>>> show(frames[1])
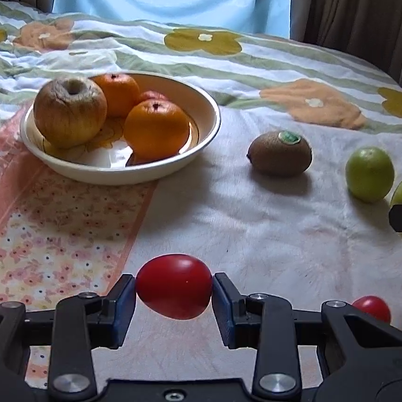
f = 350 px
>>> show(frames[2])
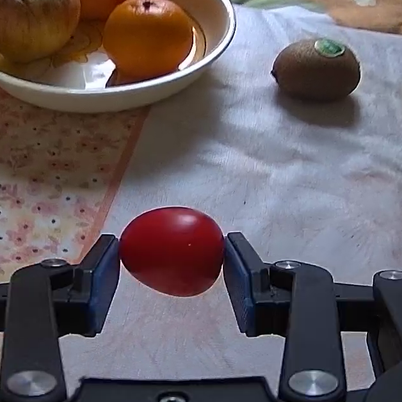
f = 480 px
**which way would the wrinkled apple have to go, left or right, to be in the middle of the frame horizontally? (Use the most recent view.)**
Right

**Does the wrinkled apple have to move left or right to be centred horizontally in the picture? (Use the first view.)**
Right

